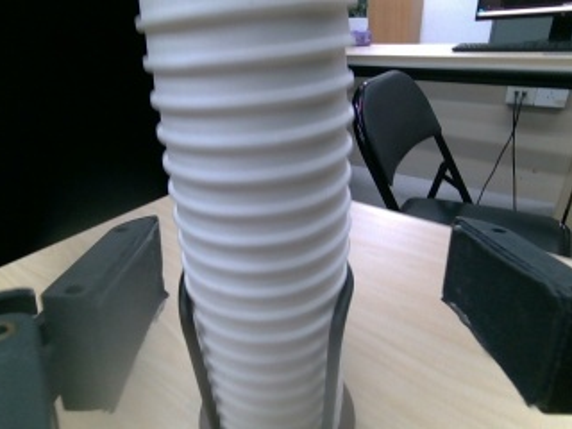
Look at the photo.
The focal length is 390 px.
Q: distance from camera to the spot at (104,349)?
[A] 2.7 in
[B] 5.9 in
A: A
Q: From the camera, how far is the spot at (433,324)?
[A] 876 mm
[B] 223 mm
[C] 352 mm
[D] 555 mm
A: C
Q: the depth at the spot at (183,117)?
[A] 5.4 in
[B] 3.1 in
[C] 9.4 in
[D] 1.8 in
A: A
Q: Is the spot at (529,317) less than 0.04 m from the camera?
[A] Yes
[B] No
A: B
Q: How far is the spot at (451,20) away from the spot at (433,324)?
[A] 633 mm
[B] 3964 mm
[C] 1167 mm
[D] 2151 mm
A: B
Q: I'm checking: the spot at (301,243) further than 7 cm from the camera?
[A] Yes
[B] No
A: A
